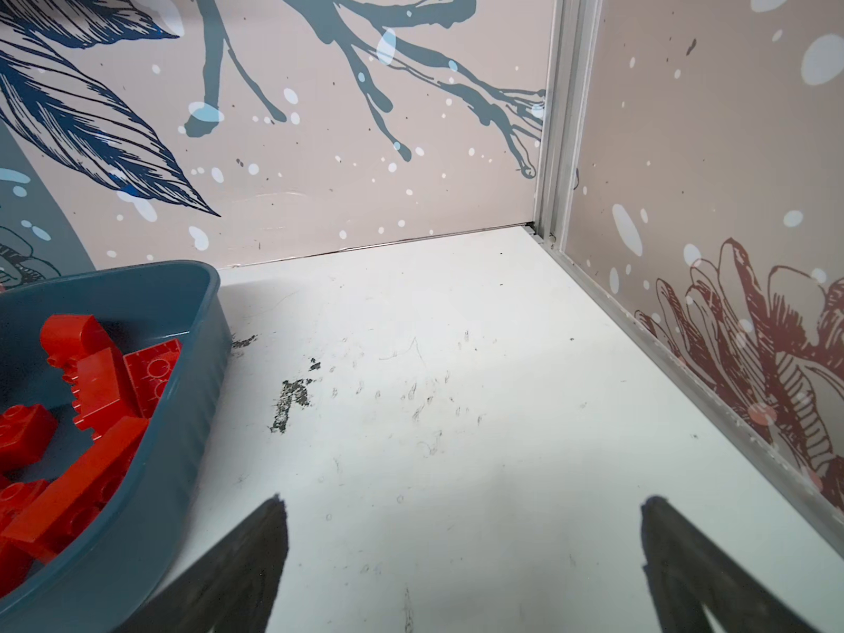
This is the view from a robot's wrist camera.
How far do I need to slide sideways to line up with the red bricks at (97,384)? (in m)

0.238 meters left

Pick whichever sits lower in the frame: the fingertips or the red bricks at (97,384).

The fingertips

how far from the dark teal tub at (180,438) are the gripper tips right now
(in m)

About 0.181 meters

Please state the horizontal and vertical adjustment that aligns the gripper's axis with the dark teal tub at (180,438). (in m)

0.152 meters left / 0.055 meters down

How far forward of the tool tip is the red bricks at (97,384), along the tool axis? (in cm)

About 12.7 centimeters

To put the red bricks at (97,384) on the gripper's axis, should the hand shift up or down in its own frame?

Down

